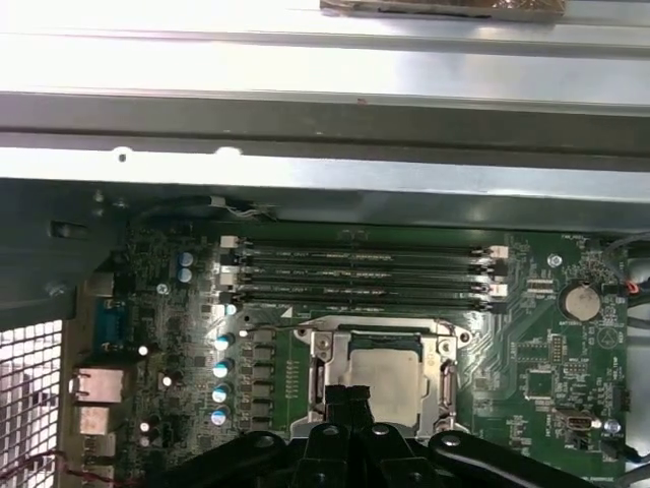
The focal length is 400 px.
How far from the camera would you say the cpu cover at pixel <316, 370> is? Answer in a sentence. In camera coordinates, the cpu cover at pixel <316, 370> has a depth of 22.9 centimeters.
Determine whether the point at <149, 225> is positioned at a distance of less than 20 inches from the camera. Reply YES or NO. YES
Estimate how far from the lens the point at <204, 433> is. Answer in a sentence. The range from the camera to the point at <204, 433> is 23.1 centimeters.
